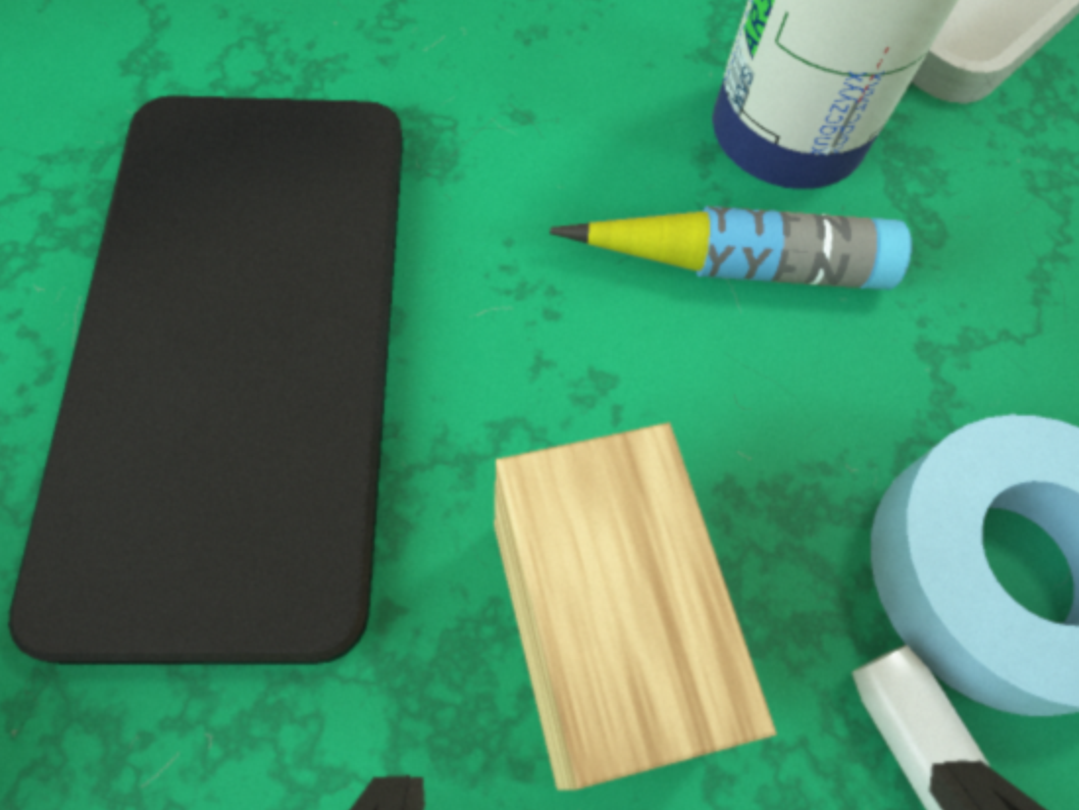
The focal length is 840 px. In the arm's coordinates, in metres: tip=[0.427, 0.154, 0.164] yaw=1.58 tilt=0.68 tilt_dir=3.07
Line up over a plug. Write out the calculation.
Plug: pixel (919, 732)
Where the gripper would land, going straight down: (598, 786)
Gap right in the image ≈ 0.065 m
Gap up in the image ≈ 0.008 m
Image right, in the arm's axes = (cos(yaw), sin(yaw)) = (cos(1.58), sin(1.58)) = (-0.009, 1.000)
Image up, in the arm's axes = (-sin(yaw), cos(yaw)) = (-1.000, -0.009)
Move = gap right × image right + gap up × image up = 0.065 × (-0.009, 1.000) + 0.008 × (-1.000, -0.009) = (-0.009, 0.065) m
Goal = tip + move = (0.427, 0.154) + (-0.009, 0.065) = (0.418, 0.219) m
Distance to move = √((-0.009)² + 0.065²) = 0.066 m
Lined up to begin with (within 0.02 m)? 0.066 ≥ 0.02, so no
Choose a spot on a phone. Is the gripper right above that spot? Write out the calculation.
Phone: pixel (224, 395)
Where the gripper would land, going straight down: (598, 786)
Gap right in the image ≈ -0.085 m
Gap up in the image ≈ 0.087 m
Image right, in the arm's axes = (cos(yaw), sin(yaw)) = (cos(1.58), sin(1.58)) = (-0.009, 1.000)
Image up, in the arm's axes = (-sin(yaw), cos(yaw)) = (-1.000, -0.009)
Move = gap right × image right + gap up × image up = -0.085 × (-0.009, 1.000) + 0.087 × (-1.000, -0.009) = (-0.086, -0.086) m
Goal = tip + move = (0.427, 0.154) + (-0.086, -0.086) = (0.341, 0.068) m
Distance to move = √((-0.086)² + (-0.086)²) = 0.122 m
Lined up (within 0.02 m)? 0.122 ≥ 0.02, so no
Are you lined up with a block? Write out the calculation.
Block: pixel (622, 608)
Where the gripper would land, going straight down: (598, 786)
Gap right in the image ≈ 0.000 m
Gap up in the image ≈ 0.028 m
Image right, in the arm's axes = (cos(yaw), sin(yaw)) = (cos(1.58), sin(1.58)) = (-0.009, 1.000)
Image up, in the arm's axes = (-sin(yaw), cos(yaw)) = (-1.000, -0.009)
Move = gap right × image right + gap up × image up = 0.000 × (-0.009, 1.000) + 0.028 × (-1.000, -0.009) = (-0.028, 0.000) m
Goal = tip + move = (0.427, 0.154) + (-0.028, 0.000) = (0.399, 0.154) m
Distance to move = √((-0.028)² + 0.000²) = 0.028 m
Lined up (within 0.02 m)? 0.028 ≥ 0.02, so no
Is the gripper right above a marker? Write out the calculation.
Marker: pixel (762, 246)
Where the gripper would land, going straight down: (598, 786)
Gap right in the image ≈ 0.047 m
Gap up in the image ≈ 0.125 m
Image right, in the arm's axes = (cos(yaw), sin(yaw)) = (cos(1.58), sin(1.58)) = (-0.009, 1.000)
Image up, in the arm's axes = (-sin(yaw), cos(yaw)) = (-1.000, -0.009)
Move = gap right × image right + gap up × image up = 0.047 × (-0.009, 1.000) + 0.125 × (-1.000, -0.009) = (-0.125, 0.046) m
Goal = tip + move = (0.427, 0.154) + (-0.125, 0.046) = (0.302, 0.200) m
Distance to move = √((-0.125)² + 0.046²) = 0.133 m
Lined up (within 0.02 m)? 0.133 ≥ 0.02, so no
